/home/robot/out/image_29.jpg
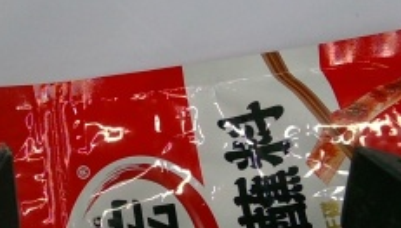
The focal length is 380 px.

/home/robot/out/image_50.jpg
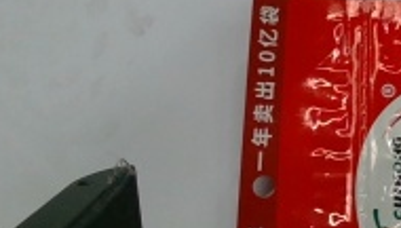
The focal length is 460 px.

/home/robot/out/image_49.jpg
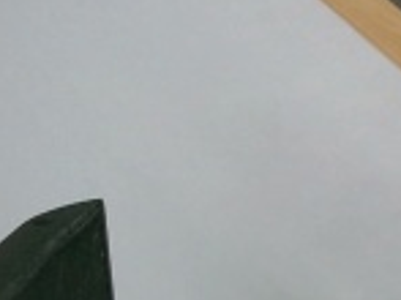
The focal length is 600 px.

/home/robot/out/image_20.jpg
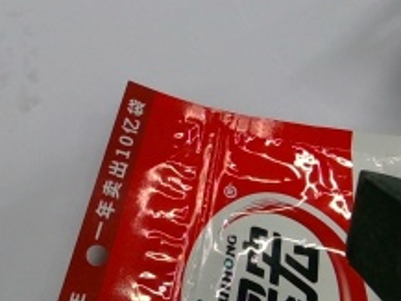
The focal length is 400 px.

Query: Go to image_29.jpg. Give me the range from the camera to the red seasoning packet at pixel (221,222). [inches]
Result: 5.9 in
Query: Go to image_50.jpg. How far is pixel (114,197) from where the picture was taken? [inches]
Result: 3.4 in
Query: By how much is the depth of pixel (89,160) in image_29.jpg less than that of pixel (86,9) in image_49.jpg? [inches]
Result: 10.7 in
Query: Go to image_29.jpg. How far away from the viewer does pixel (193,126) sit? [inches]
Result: 6.3 in
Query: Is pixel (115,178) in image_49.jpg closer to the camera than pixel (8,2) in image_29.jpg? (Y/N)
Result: N
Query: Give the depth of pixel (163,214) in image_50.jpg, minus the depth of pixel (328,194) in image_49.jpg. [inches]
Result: -6.7 in
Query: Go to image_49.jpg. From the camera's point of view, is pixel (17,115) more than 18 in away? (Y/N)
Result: N
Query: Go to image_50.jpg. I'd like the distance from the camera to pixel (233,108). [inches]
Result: 7.8 in
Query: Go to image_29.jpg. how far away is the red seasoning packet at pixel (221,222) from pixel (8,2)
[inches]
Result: 5.9 in
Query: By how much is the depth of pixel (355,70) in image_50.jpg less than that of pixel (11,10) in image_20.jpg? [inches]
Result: 3.7 in
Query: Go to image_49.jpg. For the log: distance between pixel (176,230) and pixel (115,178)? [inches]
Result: 1.8 in
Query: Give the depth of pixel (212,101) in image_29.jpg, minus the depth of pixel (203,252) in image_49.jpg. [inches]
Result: -6.2 in
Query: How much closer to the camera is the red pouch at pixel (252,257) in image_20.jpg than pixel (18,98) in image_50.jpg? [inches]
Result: 3.4 in
